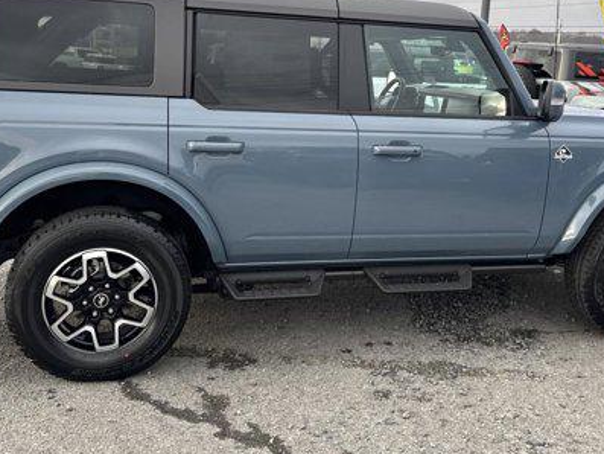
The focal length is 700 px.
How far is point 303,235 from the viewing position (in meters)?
3.57

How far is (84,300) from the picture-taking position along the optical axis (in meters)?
3.35

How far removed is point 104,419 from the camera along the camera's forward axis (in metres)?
3.11

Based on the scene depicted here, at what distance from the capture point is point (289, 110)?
347 centimetres

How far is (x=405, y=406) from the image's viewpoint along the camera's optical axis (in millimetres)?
3301

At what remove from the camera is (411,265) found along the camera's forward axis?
12.6 feet

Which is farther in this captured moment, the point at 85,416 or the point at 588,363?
the point at 588,363

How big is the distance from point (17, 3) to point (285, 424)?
2.23 meters

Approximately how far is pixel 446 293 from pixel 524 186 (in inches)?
48.3

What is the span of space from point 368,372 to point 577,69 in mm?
7865

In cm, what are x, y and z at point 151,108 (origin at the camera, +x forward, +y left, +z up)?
(328, 71, 55)

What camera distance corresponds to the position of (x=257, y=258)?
142 inches

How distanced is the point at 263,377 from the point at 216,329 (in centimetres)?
65

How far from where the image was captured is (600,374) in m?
3.68

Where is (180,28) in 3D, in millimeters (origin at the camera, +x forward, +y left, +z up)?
(3322, 585, 954)

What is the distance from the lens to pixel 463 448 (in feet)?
9.72

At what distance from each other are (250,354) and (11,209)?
4.70 ft

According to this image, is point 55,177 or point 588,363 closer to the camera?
point 55,177

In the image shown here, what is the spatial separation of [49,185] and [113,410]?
1.04 m

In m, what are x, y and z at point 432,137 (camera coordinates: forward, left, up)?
(3.62, -0.68, 0.46)
